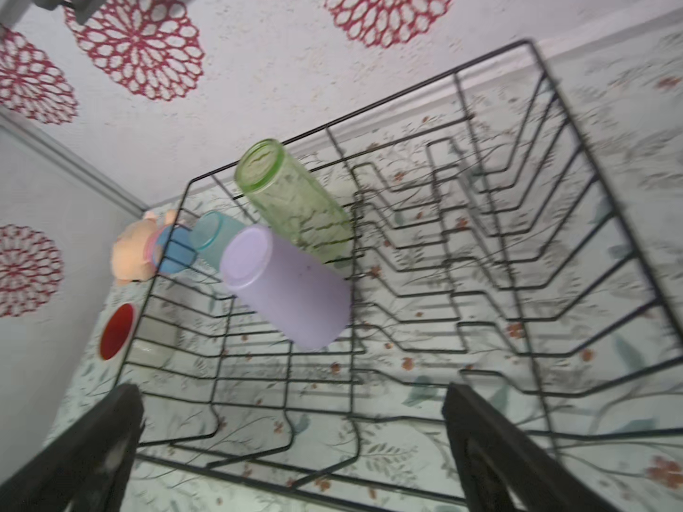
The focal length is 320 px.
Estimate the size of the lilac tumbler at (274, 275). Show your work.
Real span ≈ 14.3 cm
Edge pixels: (231, 241), (342, 329)
Apparent span = sqrt((342 - 231)^2 + (329 - 241)^2) = 142 px
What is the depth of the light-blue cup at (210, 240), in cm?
37.2
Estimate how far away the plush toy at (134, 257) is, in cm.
58.2
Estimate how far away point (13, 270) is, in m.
0.63
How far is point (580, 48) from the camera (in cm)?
37.7
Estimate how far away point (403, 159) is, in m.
0.44
